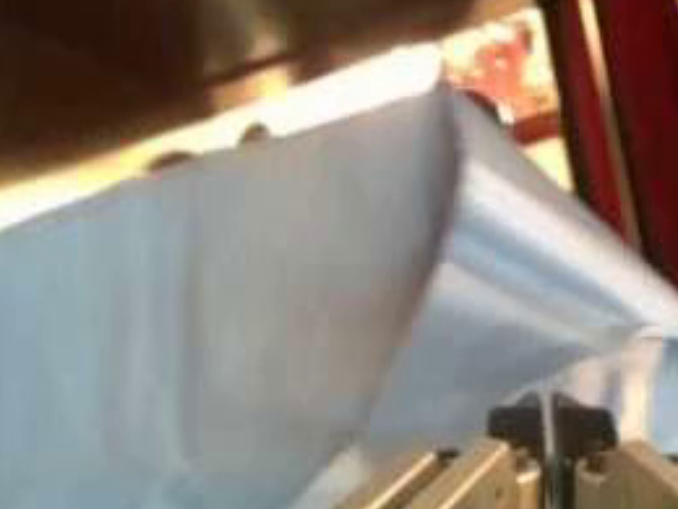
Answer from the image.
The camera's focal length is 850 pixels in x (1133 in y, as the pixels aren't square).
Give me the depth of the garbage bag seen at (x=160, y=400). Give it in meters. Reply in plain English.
Looking through the camera, the garbage bag seen at (x=160, y=400) is about 0.361 m away.
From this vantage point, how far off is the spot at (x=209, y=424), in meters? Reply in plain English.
Relative to the camera, the spot at (x=209, y=424) sits at a depth of 0.352 m.
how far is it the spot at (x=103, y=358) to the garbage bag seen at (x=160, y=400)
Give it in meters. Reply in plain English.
The spot at (x=103, y=358) and the garbage bag seen at (x=160, y=400) are 0.030 m apart.
